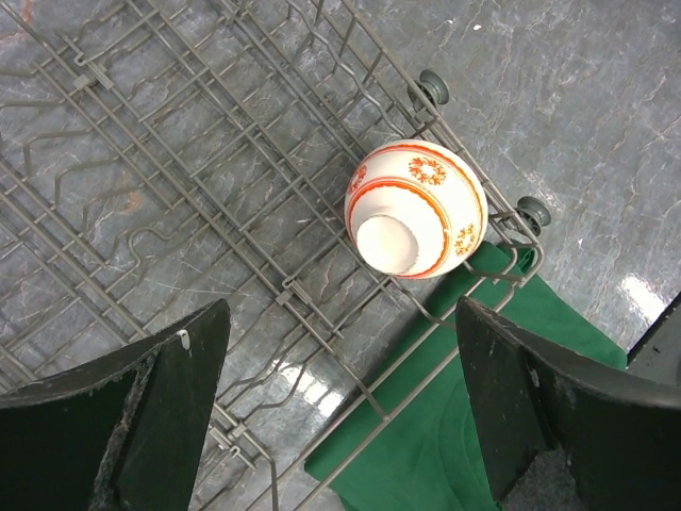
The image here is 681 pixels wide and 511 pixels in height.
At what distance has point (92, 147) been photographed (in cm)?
33.2

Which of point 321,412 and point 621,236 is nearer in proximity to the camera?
point 321,412

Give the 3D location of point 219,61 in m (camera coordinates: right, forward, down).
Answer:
(-0.108, 0.351, -0.166)

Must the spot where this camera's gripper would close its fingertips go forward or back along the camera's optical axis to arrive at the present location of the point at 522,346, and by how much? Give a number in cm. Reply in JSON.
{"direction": "back", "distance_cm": 5.1}

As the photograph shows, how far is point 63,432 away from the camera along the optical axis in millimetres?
63

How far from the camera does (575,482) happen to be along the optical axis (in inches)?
2.87

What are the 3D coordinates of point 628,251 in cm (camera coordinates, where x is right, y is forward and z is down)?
(29.4, 43.0, -0.6)

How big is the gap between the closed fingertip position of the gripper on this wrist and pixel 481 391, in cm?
5.4

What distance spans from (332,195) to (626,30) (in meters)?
0.36

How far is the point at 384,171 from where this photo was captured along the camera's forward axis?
0.960 feet

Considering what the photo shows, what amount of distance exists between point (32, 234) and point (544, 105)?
470mm

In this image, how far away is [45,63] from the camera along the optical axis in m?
0.32

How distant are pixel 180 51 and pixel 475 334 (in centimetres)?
34.2

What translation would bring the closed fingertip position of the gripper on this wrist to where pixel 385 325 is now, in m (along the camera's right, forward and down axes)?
(0.037, 0.231, 0.043)

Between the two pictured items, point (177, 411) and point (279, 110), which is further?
point (279, 110)

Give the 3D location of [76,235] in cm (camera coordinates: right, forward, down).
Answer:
(-21.4, 32.6, -1.7)

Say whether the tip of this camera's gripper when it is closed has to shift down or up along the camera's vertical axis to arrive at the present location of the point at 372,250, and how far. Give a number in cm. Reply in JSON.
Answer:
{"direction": "up", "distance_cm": 2.3}

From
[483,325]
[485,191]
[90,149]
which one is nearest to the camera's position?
[483,325]

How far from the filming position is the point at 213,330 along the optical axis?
13.3 cm

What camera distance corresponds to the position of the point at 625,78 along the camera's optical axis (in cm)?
42.9

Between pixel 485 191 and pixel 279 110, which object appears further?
pixel 279 110

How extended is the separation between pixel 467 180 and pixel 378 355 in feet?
0.58

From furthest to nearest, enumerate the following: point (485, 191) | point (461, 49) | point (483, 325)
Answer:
point (461, 49) → point (485, 191) → point (483, 325)

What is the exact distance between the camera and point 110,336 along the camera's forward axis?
33.6 centimetres

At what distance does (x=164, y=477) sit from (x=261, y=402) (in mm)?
274

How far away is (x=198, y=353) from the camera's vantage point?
0.12 meters

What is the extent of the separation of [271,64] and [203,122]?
0.08m
